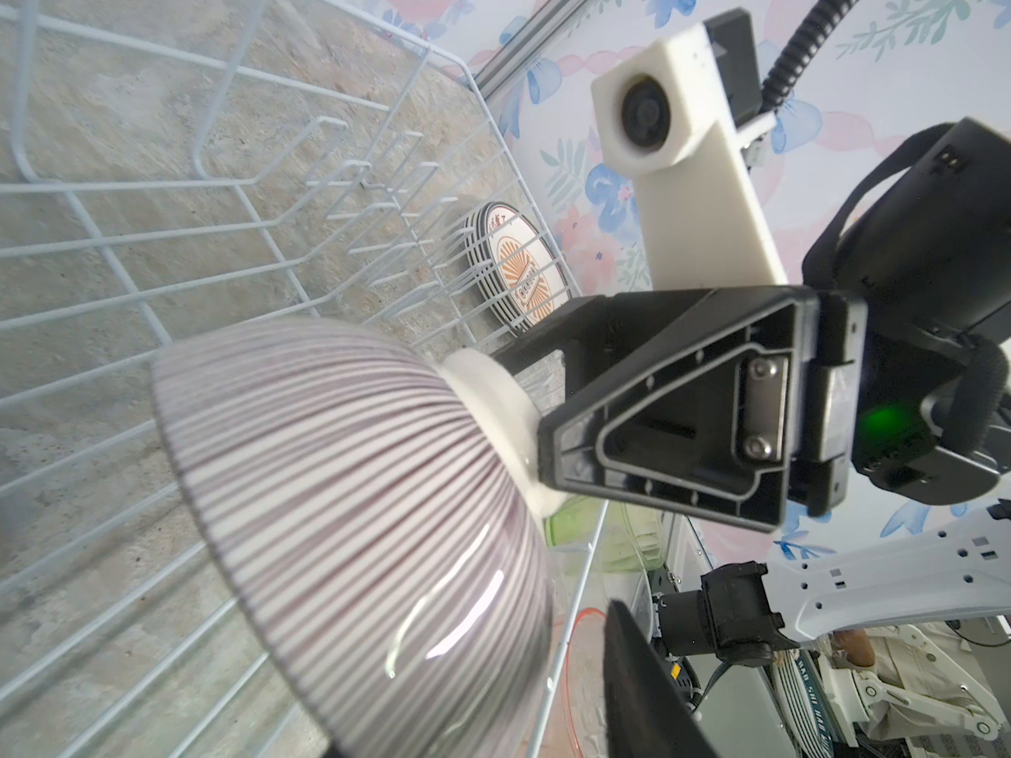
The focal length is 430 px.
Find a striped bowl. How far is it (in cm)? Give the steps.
Pixel: (357, 495)
Opposite edges: (240, 606), (502, 463)
Apparent size = √((502 - 240)² + (606 - 463)²) = 298 px
Actual size ≈ 4.6 cm
Depth = focal length · actual size / apparent size = 430 · 4.6 / 298 = 6.6 cm
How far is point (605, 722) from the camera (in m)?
0.082
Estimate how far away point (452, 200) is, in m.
0.508
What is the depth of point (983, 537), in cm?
34.6
